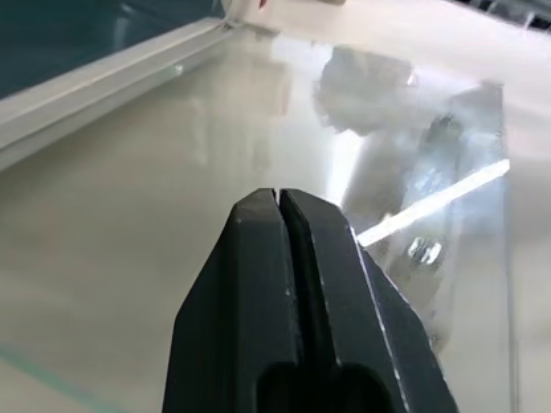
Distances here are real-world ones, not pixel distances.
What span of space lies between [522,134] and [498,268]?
0.184 m

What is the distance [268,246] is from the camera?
0.073 meters

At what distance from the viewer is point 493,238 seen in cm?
28.1

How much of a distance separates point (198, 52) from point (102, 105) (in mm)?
111

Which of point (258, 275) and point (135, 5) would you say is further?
point (135, 5)

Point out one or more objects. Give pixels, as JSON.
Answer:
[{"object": "glass", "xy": [372, 158]}]

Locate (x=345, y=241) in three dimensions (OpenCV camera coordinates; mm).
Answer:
(10, 5, 76)

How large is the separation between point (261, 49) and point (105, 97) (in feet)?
0.535

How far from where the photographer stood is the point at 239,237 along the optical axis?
7.4cm

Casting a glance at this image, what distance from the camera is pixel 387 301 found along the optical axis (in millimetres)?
69

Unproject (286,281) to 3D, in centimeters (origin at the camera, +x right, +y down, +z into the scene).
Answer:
(0.1, 0.9, 6.8)

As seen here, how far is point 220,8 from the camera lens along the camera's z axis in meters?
0.334

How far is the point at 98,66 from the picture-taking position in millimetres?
227

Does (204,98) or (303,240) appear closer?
(303,240)

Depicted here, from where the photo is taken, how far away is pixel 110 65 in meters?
0.229

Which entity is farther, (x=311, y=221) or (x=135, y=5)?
(x=135, y=5)

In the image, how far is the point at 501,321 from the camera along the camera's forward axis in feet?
0.764

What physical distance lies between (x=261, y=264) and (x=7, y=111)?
168mm
